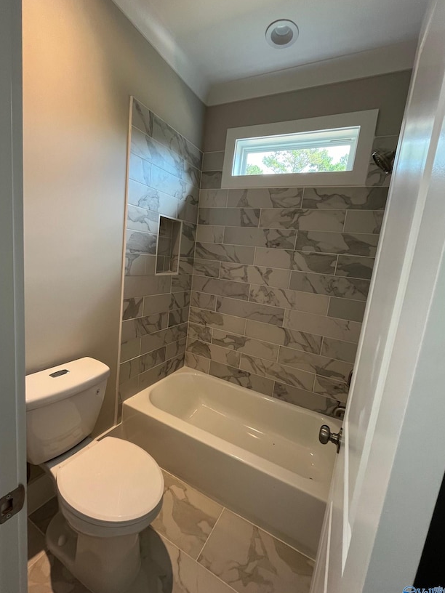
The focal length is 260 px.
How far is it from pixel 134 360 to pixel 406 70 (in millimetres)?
2486

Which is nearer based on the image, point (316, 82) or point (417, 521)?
point (417, 521)

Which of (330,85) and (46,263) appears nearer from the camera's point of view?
(46,263)

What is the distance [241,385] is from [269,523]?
93 centimetres

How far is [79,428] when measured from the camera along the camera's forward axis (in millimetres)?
1308

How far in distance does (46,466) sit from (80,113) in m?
1.69

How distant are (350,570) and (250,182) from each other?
2.09 m

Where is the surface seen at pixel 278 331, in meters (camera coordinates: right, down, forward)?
(0.44, 0.27, 2.04)

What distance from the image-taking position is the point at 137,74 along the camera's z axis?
59.0 inches

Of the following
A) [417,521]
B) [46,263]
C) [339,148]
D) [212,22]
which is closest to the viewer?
[417,521]

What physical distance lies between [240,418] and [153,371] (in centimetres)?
82

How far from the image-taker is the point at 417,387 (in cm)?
22

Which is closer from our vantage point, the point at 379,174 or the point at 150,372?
the point at 379,174

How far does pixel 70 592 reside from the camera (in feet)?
3.62

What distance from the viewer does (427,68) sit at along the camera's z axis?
1.55 ft

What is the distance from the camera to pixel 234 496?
1498 mm

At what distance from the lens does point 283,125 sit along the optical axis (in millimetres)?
1859

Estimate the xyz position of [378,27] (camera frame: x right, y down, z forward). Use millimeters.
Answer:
(865, -1493, 1425)

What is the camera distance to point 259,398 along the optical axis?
2.09 metres

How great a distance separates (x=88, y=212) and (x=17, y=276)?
3.52ft

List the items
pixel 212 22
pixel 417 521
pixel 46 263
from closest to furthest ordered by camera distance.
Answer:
pixel 417 521, pixel 46 263, pixel 212 22

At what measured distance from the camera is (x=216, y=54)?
1.72 meters

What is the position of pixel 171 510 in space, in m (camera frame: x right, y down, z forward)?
(-0.30, 1.24, 1.51)
